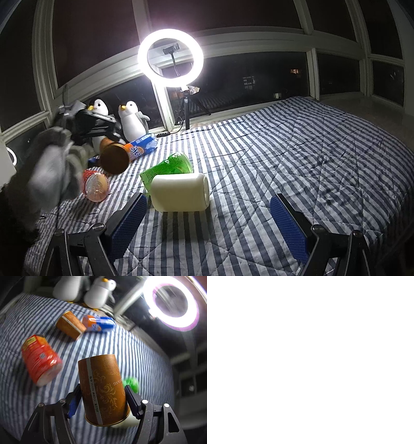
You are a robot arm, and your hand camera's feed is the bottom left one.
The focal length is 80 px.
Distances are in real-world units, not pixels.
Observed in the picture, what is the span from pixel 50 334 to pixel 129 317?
18.48 inches

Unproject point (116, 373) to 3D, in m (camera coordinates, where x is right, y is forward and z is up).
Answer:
(0.015, 0.093, -0.011)

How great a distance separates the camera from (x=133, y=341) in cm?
43.7

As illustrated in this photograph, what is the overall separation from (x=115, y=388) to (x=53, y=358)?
0.133m

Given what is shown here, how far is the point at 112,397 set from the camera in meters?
0.081

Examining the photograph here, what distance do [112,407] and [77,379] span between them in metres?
0.163

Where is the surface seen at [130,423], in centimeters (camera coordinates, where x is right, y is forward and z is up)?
(7.3, 16.8, -16.5)

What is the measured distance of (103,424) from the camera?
3.01 inches

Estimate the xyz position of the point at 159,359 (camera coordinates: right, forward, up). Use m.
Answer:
(0.463, 0.541, 0.040)

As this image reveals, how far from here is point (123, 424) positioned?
0.528 ft

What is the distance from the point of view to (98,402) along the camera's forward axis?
81mm

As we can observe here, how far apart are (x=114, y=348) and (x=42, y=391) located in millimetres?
306

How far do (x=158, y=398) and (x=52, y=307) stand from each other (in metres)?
0.790

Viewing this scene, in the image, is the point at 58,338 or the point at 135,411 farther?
the point at 58,338

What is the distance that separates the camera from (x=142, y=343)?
48.6 cm

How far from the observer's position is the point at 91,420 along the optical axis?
8.4 cm

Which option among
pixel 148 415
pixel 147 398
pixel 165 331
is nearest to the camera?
pixel 148 415

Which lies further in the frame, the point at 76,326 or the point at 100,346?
the point at 100,346

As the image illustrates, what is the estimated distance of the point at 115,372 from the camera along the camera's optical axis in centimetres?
9.2

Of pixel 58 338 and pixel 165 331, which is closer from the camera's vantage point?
pixel 58 338

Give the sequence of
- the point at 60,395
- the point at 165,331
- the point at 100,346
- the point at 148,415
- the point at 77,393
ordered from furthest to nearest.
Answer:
the point at 165,331, the point at 100,346, the point at 60,395, the point at 77,393, the point at 148,415

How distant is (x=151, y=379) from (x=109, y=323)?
39.0cm

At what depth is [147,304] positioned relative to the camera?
0.882 feet
